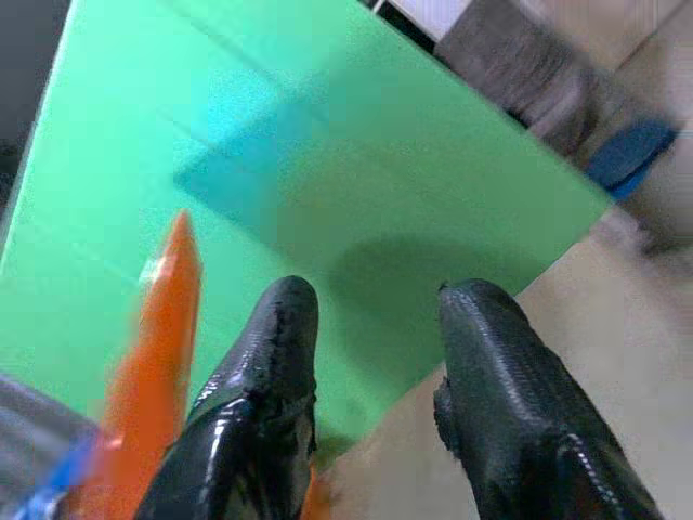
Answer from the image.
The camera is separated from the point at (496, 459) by 6.2 cm.
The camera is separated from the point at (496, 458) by 6.2 cm.
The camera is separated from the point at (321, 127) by 39.5 cm.
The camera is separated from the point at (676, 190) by 98.6 cm.
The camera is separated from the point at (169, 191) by 44.9 cm.
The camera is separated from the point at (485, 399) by 6.7 cm.
